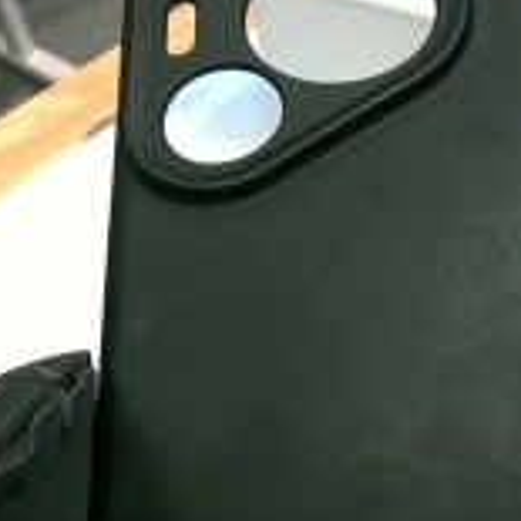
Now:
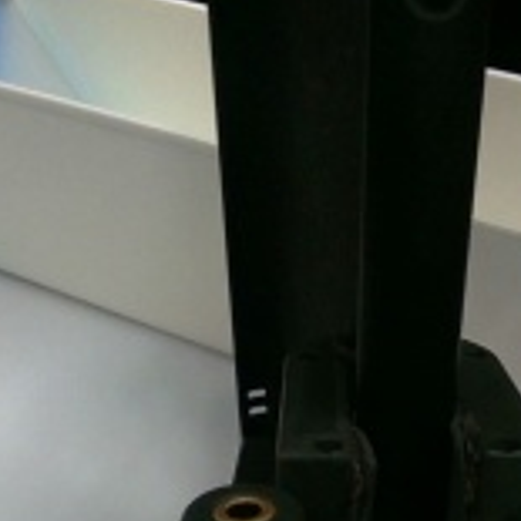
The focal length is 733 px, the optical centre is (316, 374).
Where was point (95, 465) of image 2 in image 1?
hidden
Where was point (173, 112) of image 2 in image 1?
hidden
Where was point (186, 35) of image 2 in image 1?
out of view
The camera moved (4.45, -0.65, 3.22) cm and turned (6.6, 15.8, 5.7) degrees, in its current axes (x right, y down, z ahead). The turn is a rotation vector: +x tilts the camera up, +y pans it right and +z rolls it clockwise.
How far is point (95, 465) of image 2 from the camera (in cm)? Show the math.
Match in image 1: hidden, so can't triangulate
Depth by eye ~ 24.9 cm
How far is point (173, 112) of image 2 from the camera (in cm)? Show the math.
Match in image 1: hidden, so can't triangulate
Depth by eye ~ 32.3 cm
